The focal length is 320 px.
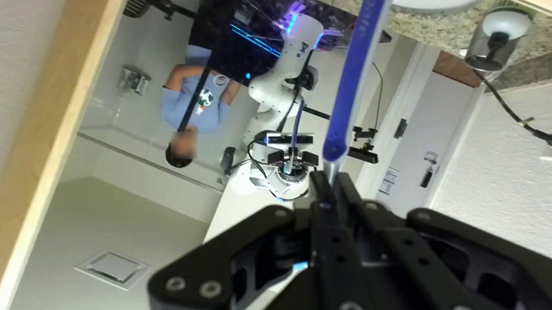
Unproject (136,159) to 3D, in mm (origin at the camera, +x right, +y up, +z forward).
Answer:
(-1717, -39, 3878)

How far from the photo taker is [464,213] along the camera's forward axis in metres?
0.842

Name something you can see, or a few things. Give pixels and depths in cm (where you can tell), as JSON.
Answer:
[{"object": "tumbler", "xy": [476, 57], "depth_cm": 70.0}, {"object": "blue handle", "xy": [352, 81]}]

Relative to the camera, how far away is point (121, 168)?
3.921 meters

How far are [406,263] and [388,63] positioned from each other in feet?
7.270

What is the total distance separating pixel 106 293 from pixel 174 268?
8.744 ft

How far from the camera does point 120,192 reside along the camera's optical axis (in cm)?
391.4

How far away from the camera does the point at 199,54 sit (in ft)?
6.417

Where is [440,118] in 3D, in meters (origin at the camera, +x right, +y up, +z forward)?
(1.242, 0.292, 2.391)

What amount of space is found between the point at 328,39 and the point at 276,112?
1.471 feet

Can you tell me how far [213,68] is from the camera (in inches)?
73.14

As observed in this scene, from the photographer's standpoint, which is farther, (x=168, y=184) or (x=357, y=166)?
(x=168, y=184)

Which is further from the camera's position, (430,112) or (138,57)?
(138,57)

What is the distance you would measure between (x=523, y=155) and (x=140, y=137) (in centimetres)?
385.8

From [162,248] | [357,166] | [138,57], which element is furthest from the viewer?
[138,57]

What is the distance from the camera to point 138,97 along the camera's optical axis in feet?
12.402

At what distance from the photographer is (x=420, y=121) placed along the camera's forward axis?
240.2 centimetres

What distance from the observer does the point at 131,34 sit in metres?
3.572
